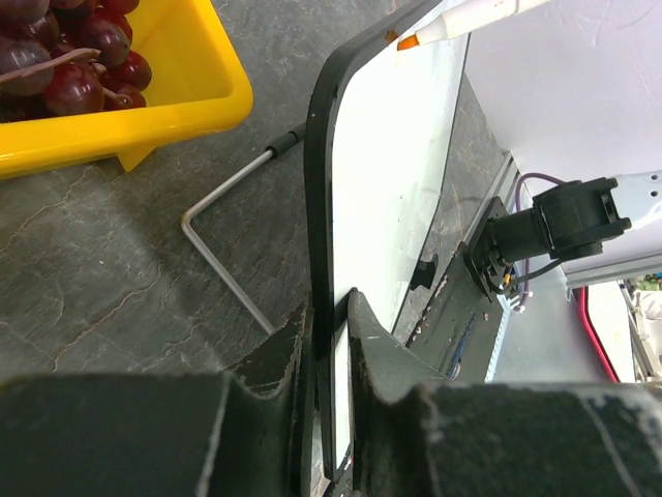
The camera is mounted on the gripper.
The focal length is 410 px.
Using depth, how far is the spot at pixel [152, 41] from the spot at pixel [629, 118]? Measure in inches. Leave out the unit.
29.2
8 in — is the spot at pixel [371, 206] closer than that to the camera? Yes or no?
yes
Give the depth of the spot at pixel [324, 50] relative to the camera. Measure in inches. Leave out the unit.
14.8
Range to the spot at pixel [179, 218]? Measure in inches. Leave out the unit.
8.6
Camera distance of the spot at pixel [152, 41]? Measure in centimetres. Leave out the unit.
20.2
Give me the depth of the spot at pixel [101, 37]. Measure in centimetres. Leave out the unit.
17.4
